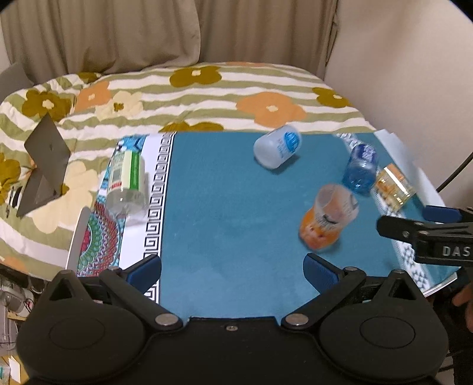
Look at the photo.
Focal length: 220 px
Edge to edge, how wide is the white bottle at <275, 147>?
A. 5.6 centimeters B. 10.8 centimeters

A

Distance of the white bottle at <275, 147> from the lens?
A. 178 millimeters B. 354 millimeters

B

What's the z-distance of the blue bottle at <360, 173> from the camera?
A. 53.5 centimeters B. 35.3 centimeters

B

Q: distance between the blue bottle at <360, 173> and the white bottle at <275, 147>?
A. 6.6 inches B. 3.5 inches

A

